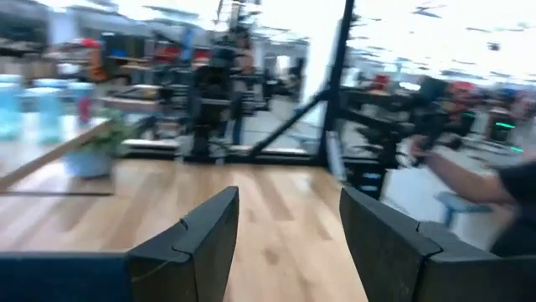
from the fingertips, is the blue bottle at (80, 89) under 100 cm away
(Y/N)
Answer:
Y
